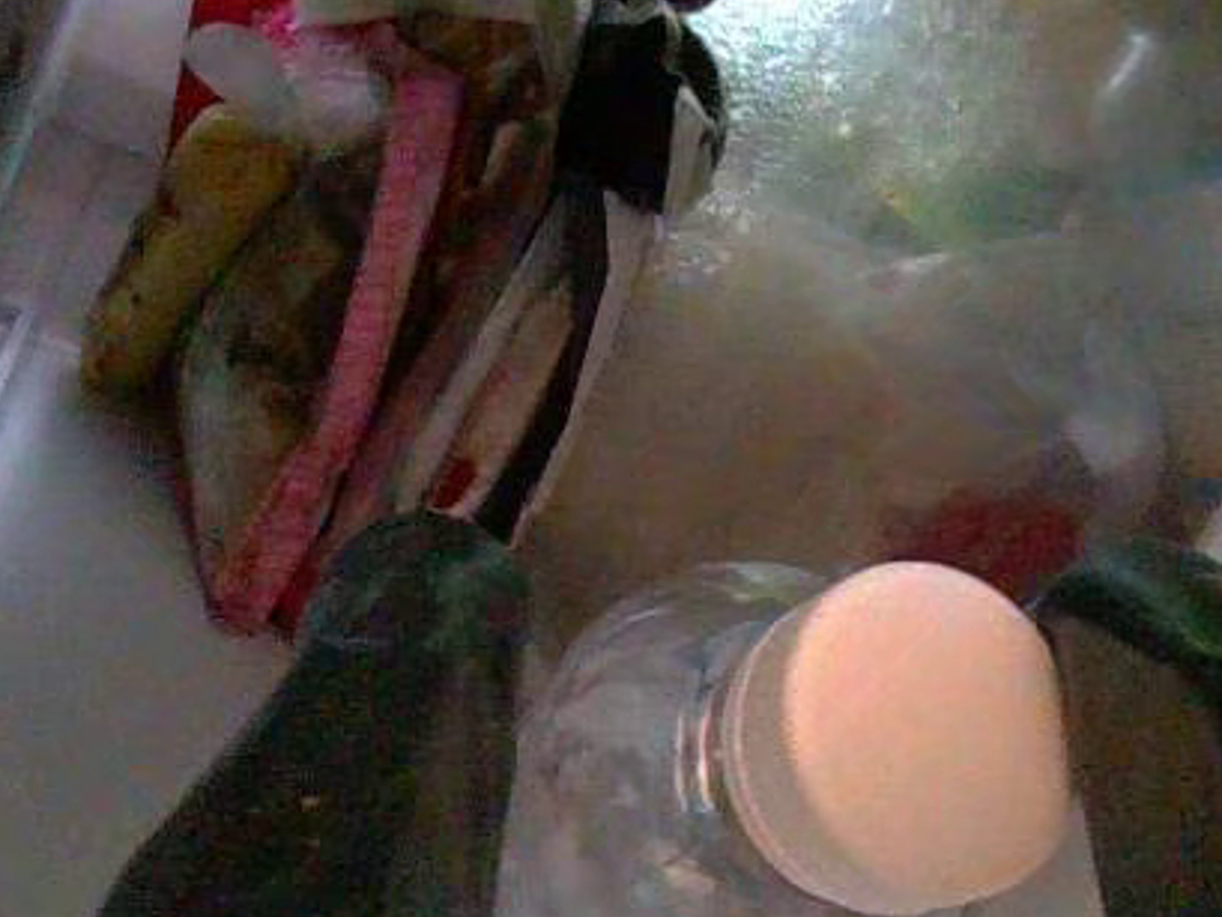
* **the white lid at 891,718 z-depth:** 9.7 centimeters.
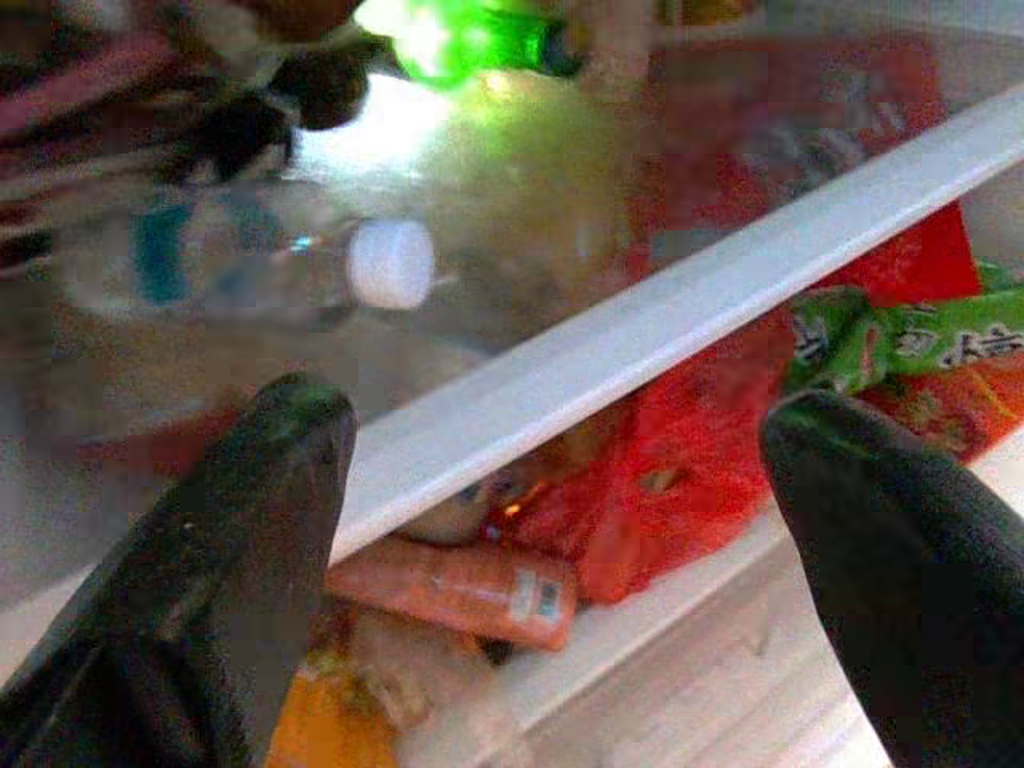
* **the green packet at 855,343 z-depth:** 34.9 centimeters.
